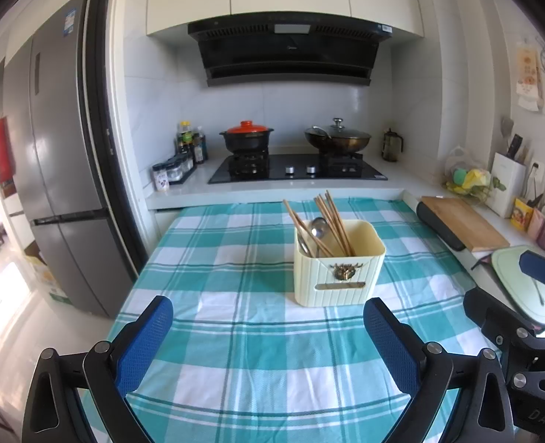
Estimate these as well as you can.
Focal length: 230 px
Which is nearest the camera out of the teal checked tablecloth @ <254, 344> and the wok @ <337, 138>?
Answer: the teal checked tablecloth
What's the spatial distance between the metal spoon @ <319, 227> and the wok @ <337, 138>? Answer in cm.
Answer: roughly 58.1 cm
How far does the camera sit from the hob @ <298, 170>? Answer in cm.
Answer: roughly 98.7 cm
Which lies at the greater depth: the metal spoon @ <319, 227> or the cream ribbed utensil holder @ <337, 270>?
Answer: the metal spoon
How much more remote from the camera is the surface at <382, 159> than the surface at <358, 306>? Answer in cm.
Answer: roughly 79.9 cm
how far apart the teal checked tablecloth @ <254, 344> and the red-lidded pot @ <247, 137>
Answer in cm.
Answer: roughly 82.7 cm
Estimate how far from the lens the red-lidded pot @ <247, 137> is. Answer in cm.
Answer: roughly 94.0 cm
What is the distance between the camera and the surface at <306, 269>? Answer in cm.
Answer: roughly 37.8 cm
